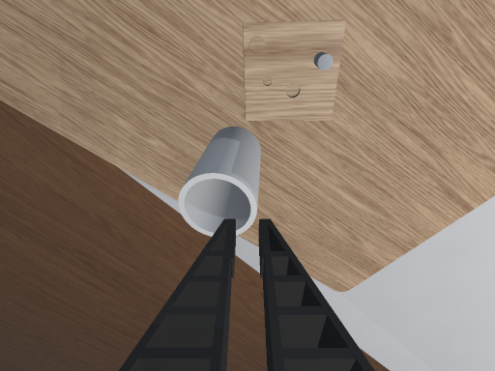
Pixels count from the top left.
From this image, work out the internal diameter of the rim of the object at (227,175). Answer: 0.050 meters.
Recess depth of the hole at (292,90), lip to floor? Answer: 0.007 meters.
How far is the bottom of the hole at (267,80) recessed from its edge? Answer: 0.005 meters.
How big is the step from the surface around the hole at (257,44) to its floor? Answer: 0.005 meters.
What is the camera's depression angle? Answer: 58 degrees.
